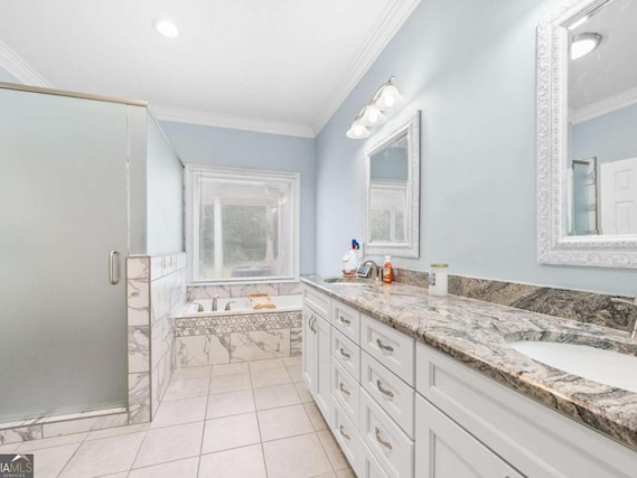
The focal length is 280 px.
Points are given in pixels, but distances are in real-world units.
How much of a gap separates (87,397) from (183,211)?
6.34ft

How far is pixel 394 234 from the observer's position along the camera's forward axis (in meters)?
1.82

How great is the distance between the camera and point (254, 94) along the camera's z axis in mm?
2728

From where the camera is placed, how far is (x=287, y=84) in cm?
255

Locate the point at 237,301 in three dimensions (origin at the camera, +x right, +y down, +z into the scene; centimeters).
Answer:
(-94, 73, 326)

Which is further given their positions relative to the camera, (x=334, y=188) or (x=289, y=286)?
(x=289, y=286)

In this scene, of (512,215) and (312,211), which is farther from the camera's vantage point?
(312,211)

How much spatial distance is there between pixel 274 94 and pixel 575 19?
2349mm

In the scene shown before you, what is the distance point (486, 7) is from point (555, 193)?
88 cm

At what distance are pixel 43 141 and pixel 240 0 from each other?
142cm

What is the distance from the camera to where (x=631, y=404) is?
1.28 ft

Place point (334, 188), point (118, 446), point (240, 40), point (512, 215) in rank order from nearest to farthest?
point (512, 215) < point (118, 446) < point (240, 40) < point (334, 188)

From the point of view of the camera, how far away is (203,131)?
3.18m

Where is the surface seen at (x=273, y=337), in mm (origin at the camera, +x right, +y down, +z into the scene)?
(-427, 941, 2658)

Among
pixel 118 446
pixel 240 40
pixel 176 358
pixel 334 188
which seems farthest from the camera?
pixel 334 188

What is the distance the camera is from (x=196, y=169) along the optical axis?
318 cm

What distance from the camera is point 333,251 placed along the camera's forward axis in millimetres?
2913

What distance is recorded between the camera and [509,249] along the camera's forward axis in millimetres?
1080

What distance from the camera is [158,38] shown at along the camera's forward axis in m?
1.98

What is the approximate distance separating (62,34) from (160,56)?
60 centimetres

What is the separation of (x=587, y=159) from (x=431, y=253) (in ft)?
2.52

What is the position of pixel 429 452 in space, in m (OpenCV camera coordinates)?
(0.30, 0.57, 0.74)

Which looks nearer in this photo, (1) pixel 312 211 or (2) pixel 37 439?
(2) pixel 37 439
